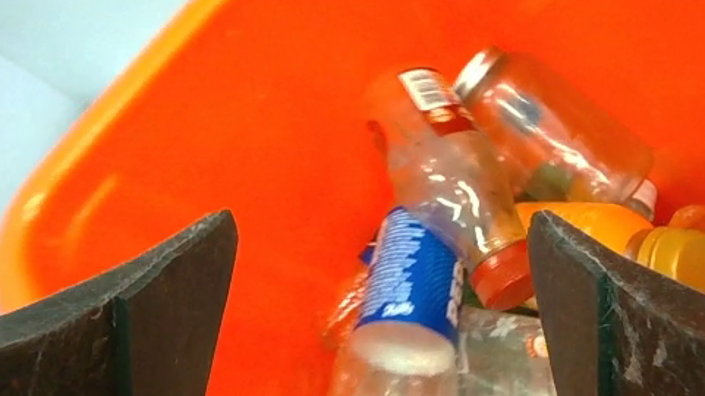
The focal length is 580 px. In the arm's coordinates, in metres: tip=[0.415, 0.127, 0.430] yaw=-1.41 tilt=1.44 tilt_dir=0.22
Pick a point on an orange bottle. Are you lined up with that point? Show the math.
Orange bottle: at (679, 254)
Going straight down, the gripper lands at: (523, 359)
Offset right in the image ≈ 0.080 m
Offset up in the image ≈ 0.034 m
Image right, in the arm's axes = (cos(yaw), sin(yaw)) = (cos(-1.41), sin(-1.41)) = (0.160, -0.987)
Image up, in the arm's axes = (-sin(yaw), cos(yaw)) = (0.987, 0.160)
Move = offset right × image right + offset up × image up = 0.080 × (0.160, -0.987) + 0.034 × (0.987, 0.160) = (0.046, -0.074) m
Target = tip + move = (0.415, 0.127) + (0.046, -0.074) = (0.461, 0.053) m
Length of the move = √(0.046² + (-0.074)²) = 0.087 m
Lined up (within 0.02 m)? 0.087 ≥ 0.02, so no
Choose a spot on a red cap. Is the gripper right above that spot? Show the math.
Red cap: at (503, 285)
Going straight down, the gripper lands at: (523, 359)
Offset right in the image ≈ 0.000 m
Offset up in the image ≈ 0.029 m
Image right, in the arm's axes = (cos(yaw), sin(yaw)) = (cos(-1.41), sin(-1.41)) = (0.160, -0.987)
Image up, in the arm's axes = (-sin(yaw), cos(yaw)) = (0.987, 0.160)
Move = offset right × image right + offset up × image up = 0.000 × (0.160, -0.987) + 0.029 × (0.987, 0.160) = (0.029, 0.005) m
Target = tip + move = (0.415, 0.127) + (0.029, 0.005) = (0.444, 0.132) m
Length of the move = √(0.029² + 0.005²) = 0.029 m
Lined up (within 0.02 m)? 0.029 ≥ 0.02, so no
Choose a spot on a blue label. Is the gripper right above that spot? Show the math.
Blue label: at (415, 277)
Going straight down, the gripper lands at: (523, 359)
Offset right in the image ≈ -0.045 m
Offset up in the image ≈ 0.039 m
Image right, in the arm's axes = (cos(yaw), sin(yaw)) = (cos(-1.41), sin(-1.41)) = (0.160, -0.987)
Image up, in the arm's axes = (-sin(yaw), cos(yaw)) = (0.987, 0.160)
Move = offset right × image right + offset up × image up = -0.045 × (0.160, -0.987) + 0.039 × (0.987, 0.160) = (0.031, 0.051) m
Target = tip + move = (0.415, 0.127) + (0.031, 0.051) = (0.446, 0.178) m
Length of the move = √(0.031² + 0.051²) = 0.060 m
Lined up (within 0.02 m)? 0.060 ≥ 0.02, so no
